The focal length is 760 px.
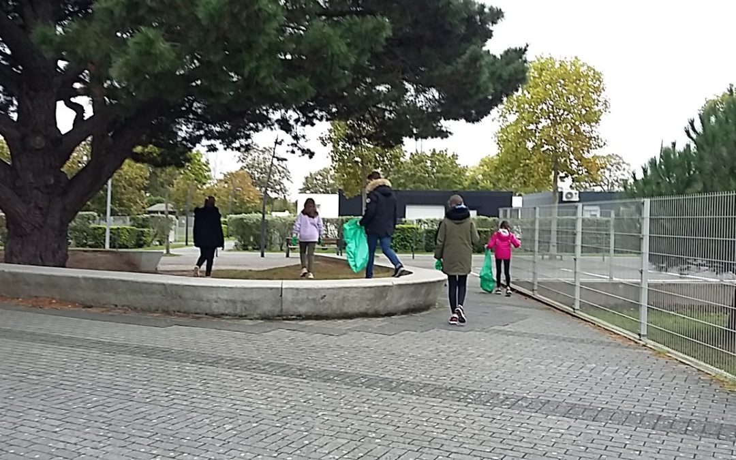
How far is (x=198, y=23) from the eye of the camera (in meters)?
8.97

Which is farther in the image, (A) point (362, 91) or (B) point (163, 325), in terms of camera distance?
(A) point (362, 91)

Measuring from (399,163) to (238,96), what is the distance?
2781 cm

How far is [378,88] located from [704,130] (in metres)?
5.16

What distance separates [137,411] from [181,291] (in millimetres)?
4885

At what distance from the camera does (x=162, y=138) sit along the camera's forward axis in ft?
52.5

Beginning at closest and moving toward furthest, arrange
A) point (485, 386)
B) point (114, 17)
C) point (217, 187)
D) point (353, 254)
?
point (485, 386) → point (114, 17) → point (353, 254) → point (217, 187)

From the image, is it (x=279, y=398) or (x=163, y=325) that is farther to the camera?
(x=163, y=325)

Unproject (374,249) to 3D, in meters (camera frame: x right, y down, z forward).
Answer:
(0.10, 0.30, 11.91)

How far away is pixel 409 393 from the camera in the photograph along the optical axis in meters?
6.35

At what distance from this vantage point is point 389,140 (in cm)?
1535

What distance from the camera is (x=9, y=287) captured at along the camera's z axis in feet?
39.3

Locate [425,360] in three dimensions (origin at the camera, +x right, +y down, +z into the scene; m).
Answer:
(0.59, 1.33, 7.75)

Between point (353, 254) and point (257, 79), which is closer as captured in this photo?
point (257, 79)

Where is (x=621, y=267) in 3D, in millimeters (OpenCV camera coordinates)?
(3465, 513, 10445)

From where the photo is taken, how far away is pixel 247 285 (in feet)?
33.4

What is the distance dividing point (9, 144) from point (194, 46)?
6.23 metres

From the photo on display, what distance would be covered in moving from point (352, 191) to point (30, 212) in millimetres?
22878

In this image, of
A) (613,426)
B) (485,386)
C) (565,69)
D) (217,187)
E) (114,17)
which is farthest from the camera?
(217,187)

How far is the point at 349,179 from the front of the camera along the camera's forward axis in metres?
34.6

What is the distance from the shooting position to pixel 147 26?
9.26 metres

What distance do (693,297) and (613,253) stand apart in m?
2.68

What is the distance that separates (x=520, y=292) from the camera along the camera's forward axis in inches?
651
